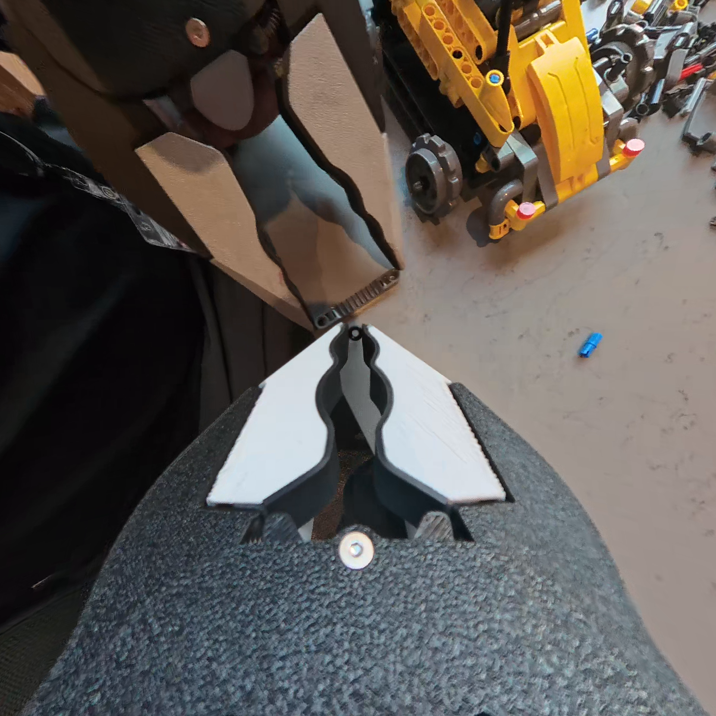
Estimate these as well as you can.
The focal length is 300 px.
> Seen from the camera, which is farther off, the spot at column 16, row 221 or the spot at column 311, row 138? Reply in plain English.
The spot at column 16, row 221 is further.
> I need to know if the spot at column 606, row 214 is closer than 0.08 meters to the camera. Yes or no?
no
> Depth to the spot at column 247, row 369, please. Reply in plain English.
Roughly 0.264 meters from the viewpoint.
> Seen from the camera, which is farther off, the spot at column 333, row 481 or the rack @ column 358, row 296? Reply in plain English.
The rack @ column 358, row 296 is further.
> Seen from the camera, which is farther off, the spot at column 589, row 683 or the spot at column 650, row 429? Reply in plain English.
The spot at column 650, row 429 is more distant.
